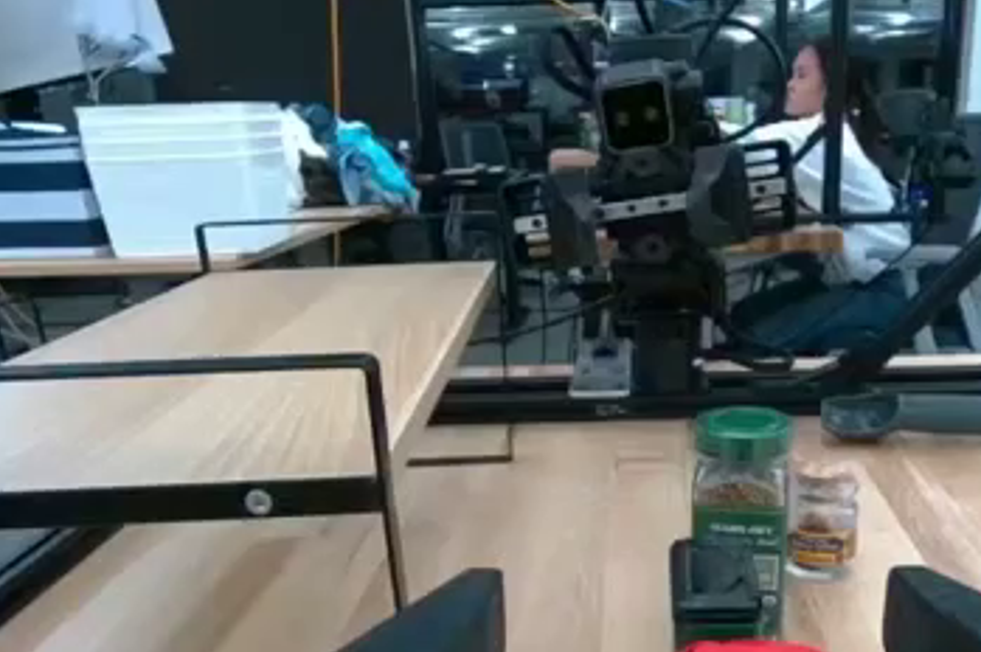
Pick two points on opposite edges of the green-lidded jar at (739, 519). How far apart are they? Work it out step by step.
Physical span ≈ 4.2 cm
Endpoints: (693, 517), (786, 522)
Span in pixels = √((786 - 693)² + (522 - 517)²) = 93 px
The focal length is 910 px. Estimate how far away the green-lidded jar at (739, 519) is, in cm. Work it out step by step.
Depth = focal length × physical span / span in pixels = 910 × 4.2 / 93 = 41.1 cm
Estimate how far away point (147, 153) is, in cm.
226.1
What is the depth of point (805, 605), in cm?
47.2
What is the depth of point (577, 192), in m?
0.554
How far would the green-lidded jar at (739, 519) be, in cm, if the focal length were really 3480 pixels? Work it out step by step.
Depth = focal length × physical span / span in pixels = 3480 × 4.2 / 93 = 157.2 cm
